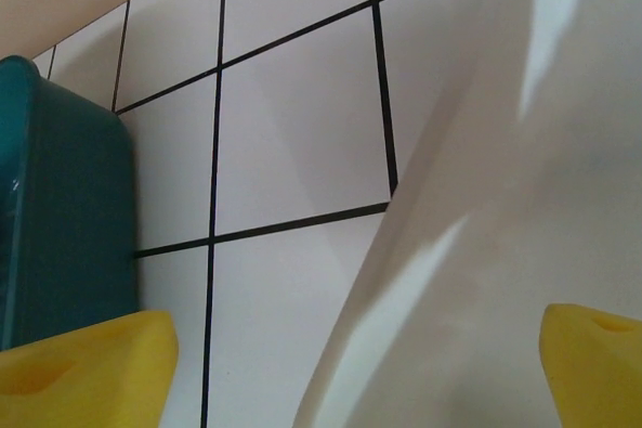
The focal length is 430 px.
The teal container located at (68,273): nearer than 7 centimetres to the end effector's fingertips?
Nope
